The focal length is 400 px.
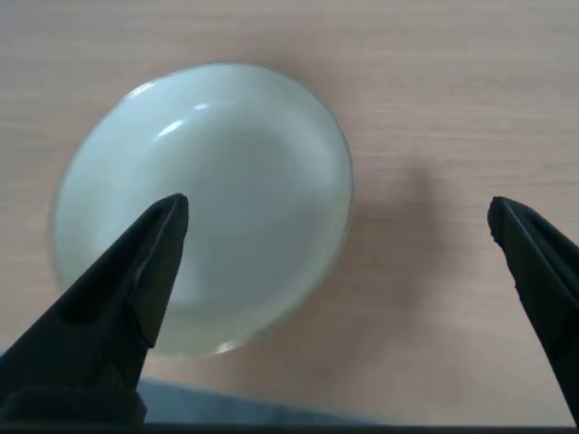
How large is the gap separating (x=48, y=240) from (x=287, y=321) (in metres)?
0.133

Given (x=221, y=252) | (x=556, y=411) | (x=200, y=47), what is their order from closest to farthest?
(x=556, y=411), (x=221, y=252), (x=200, y=47)

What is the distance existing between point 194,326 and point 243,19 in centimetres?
19.3

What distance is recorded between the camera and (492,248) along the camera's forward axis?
0.554 ft

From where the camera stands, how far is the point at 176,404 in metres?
0.175

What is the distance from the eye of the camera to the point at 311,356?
6.45 inches

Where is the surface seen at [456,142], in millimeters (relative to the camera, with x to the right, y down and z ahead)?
(84, -37, 193)

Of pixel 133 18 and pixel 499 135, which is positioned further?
pixel 133 18

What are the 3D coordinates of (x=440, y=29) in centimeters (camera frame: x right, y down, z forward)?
(8.9, -11.0, 22.6)

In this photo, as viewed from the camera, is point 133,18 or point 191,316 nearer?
point 191,316

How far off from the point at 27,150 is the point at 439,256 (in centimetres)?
23.6

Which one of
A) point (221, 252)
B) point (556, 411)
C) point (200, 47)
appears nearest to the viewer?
point (556, 411)

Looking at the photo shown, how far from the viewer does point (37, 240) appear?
21.1 cm

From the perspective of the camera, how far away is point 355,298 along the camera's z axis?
0.171 meters

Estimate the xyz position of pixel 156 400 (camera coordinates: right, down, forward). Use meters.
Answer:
(-0.059, 0.082, 0.179)

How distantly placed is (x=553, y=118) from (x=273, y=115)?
0.144 metres

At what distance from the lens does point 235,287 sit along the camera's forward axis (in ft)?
0.593

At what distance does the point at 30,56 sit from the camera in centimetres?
27.6

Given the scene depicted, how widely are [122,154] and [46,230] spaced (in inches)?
2.17

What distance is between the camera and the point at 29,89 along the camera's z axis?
10.29 inches

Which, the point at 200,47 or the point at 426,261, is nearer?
the point at 426,261

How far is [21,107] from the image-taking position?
256 millimetres

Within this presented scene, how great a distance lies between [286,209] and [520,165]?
114mm
